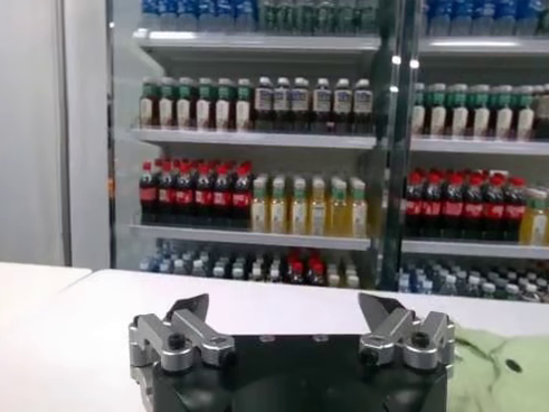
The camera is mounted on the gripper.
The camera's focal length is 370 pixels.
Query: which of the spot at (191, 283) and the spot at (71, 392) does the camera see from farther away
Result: spot at (191, 283)
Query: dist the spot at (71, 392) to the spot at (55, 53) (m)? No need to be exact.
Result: 2.1
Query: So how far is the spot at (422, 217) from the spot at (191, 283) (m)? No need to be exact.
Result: 1.0
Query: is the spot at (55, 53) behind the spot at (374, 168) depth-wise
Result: Yep
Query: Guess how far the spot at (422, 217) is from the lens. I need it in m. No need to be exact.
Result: 1.3
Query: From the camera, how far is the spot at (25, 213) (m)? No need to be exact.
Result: 2.1
